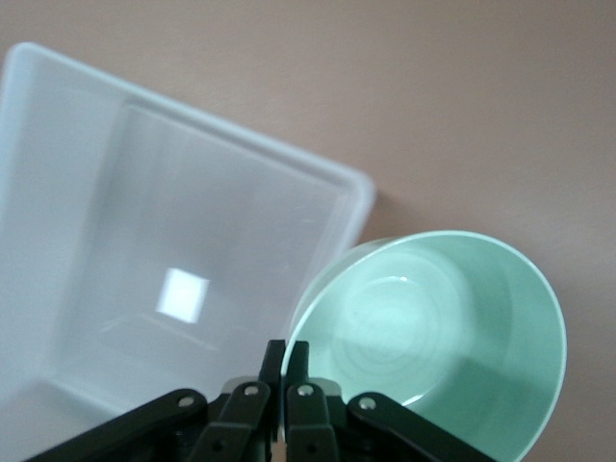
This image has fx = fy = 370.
Tell me the distance from the camera to point 285,175.
(A) 63.5 inches
(B) 21.7 inches
(C) 37.1 inches
(D) 12.7 inches
(D)
Tell me the distance from the camera to point 20,36.
(A) 5.5 inches
(B) 13.0 inches
(C) 8.5 inches
(B)
Tell me the distance from the camera to point 81,417.
(A) 14.2 inches
(B) 77.6 inches
(C) 25.0 inches
(D) 44.0 inches
(A)
Tell me the distance from the camera to point 64,95.
(A) 10.7 inches
(B) 6.0 inches
(C) 3.4 inches
(D) 1.9 inches
(A)
Tell me the distance from the camera to point 205,333.
(A) 3.4 inches
(B) 6.9 inches
(C) 13.9 inches
(D) 27.9 inches
(C)
Tell me the distance from the camera to point 544,410.
(A) 1.4 inches
(B) 12.5 inches
(C) 2.9 inches
(D) 6.1 inches
(D)
